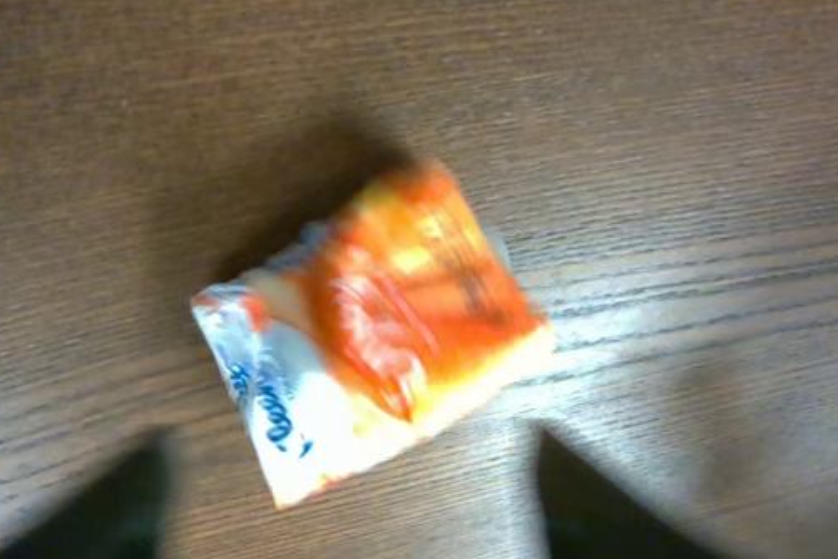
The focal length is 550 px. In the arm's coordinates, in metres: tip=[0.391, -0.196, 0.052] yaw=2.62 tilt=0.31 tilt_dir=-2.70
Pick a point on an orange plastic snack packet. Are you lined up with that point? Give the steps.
Orange plastic snack packet: pixel (373, 333)
Going straight down, the gripper lands at: (340, 421)
Offset right in the picture ≈ 0.007 m
Offset up in the picture ≈ 0.017 m
Picture right, in the arm's axes = (cos(yaw), sin(yaw)) = (cos(2.62), sin(2.62)) = (-0.867, 0.498)
Picture up, in the arm's axes = (-sin(yaw), cos(yaw)) = (-0.498, -0.867)
Move = offset right × picture right + offset up × picture up = 0.007 × (-0.867, 0.498) + 0.017 × (-0.498, -0.867) = (-0.015, -0.011) m
Target = tip + move = (0.391, -0.196) + (-0.015, -0.011) = (0.376, -0.207) m
Distance to move = √((-0.015)² + (-0.011)²) = 0.019 m
Lined up (within 0.02 m)? 0.019 < 0.02, so yes
